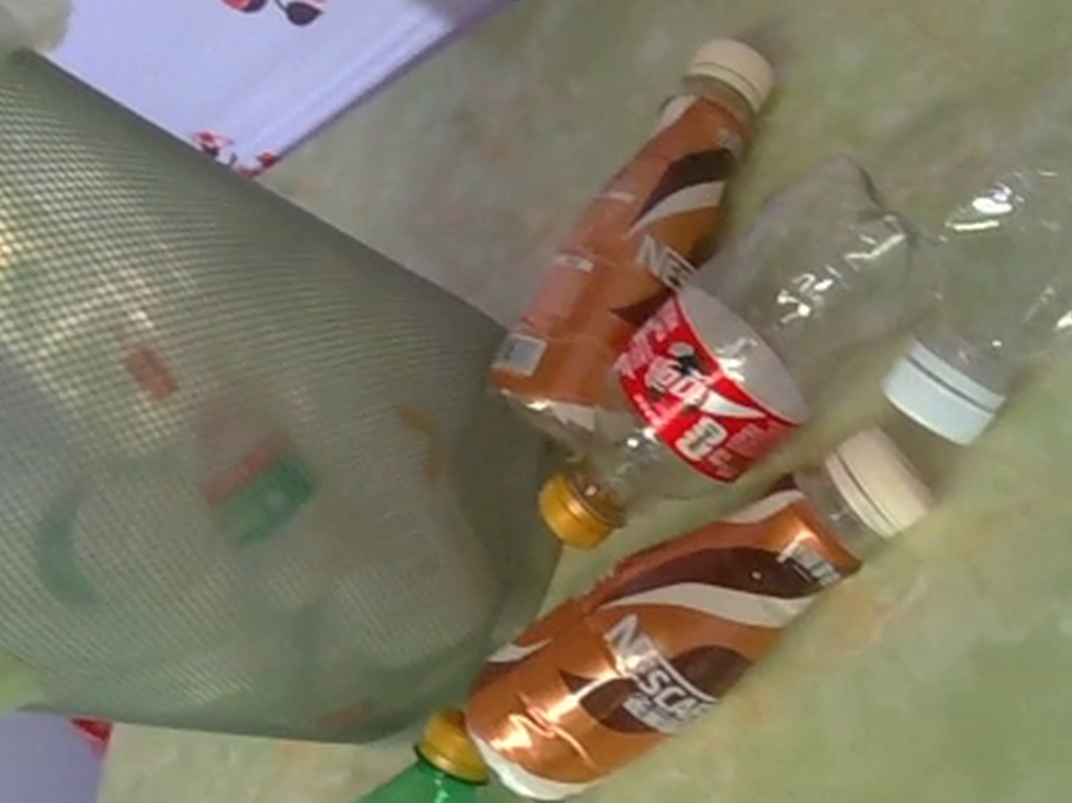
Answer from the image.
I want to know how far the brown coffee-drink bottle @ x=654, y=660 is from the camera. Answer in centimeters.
34.4 centimeters
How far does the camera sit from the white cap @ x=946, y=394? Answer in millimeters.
314 millimeters
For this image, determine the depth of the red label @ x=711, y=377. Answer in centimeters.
34.8 centimeters
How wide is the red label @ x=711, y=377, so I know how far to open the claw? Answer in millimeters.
58 millimeters
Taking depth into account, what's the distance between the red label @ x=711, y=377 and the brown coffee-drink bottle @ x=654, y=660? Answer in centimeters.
9.1 centimeters
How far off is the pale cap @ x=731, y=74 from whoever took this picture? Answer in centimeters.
42.2 centimeters
